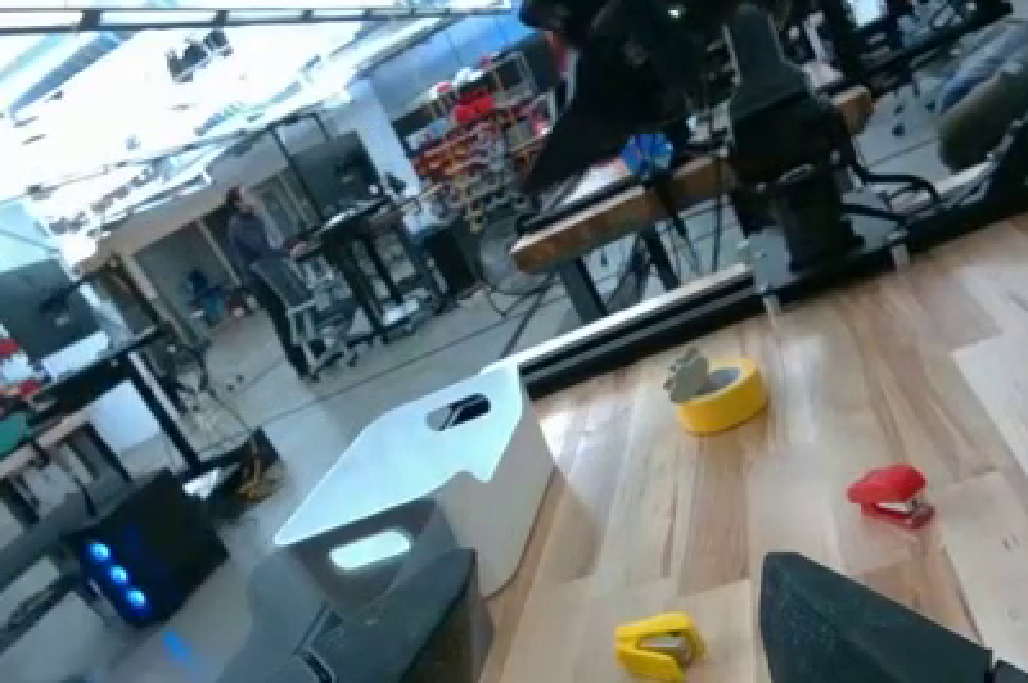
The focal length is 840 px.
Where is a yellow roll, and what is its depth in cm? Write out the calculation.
Pixel: (715, 412)
Endpoints: (679, 418), (762, 377)
Size in pixels = √((762 - 679)² + (418 - 377)²) = 93 px
Real size ≈ 6.2 cm
Distance from the camera = focal length × real size / size in pixels = 840 × 6.2 / 93 = 56.0 cm
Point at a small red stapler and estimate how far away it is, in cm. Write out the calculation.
Pixel: (887, 491)
Endpoints: (849, 496), (921, 496)
Size in pixels = 921 - 849 = 72 px
Real size ≈ 3.4 cm
Distance from the camera = focal length × real size / size in pixels = 840 × 3.4 / 72 = 39.7 cm
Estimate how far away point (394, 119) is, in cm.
503.4
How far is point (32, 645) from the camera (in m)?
3.79
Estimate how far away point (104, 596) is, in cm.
342.7
